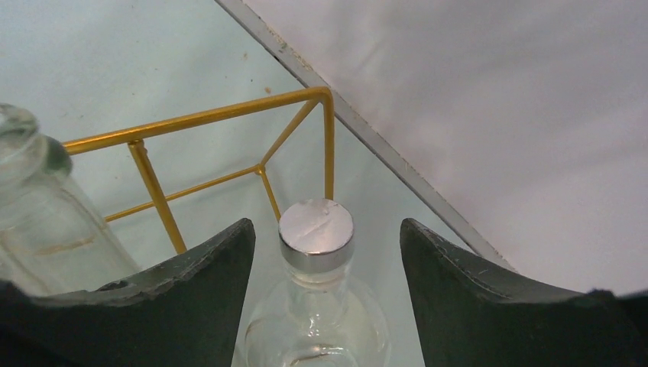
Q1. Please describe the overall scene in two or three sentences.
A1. Two black gripper fingers extend from the bottom edge of the view, on either side of a clear glass bottle with a silver top. Another clear glass vessel stands at the left, close to a gold-coloured wire frame. The surface behind them is pale, and a light, slightly pinkish expanse fills the upper right.

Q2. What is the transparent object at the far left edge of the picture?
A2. A clear glass bottle

Q3. how wide the round silver cap @ (316, 227) is? Tell me briefly.
A3. Something like 3.0 cm.

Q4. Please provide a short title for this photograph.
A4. Gripper above a glass bottle

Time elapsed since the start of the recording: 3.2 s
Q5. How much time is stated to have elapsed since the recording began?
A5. The stated elapsed time is 3.2 seconds.

